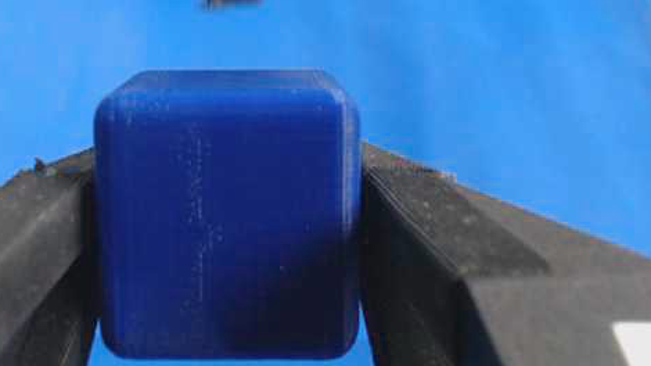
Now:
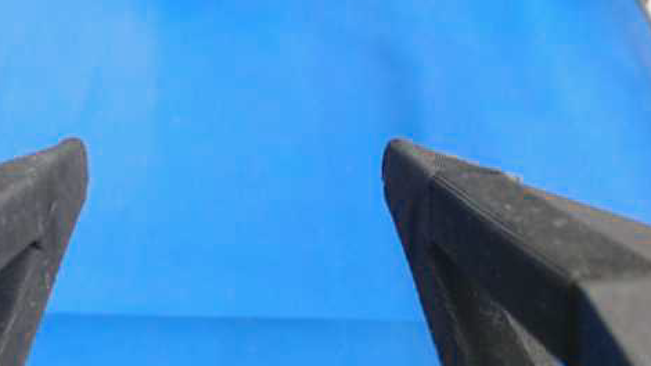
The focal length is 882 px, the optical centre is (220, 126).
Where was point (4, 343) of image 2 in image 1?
on the gripper
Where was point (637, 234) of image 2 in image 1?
on the gripper
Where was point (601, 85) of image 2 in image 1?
[613, 81]
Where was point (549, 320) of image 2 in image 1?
on the gripper
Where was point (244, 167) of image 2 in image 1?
hidden
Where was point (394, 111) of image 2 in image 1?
[394, 110]
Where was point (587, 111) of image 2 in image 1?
[599, 109]
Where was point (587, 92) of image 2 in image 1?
[598, 88]
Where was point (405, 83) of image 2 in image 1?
[406, 80]
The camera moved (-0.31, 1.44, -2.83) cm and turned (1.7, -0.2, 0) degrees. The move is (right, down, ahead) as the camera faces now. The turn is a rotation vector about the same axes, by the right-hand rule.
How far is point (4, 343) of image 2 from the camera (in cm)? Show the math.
Same point in image 1: it moves with the camera, so can't triangulate
Depth by eye: about 13.1 cm
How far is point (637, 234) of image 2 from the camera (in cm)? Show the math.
Same point in image 1: it moves with the camera, so can't triangulate
Depth by eye: about 10.6 cm
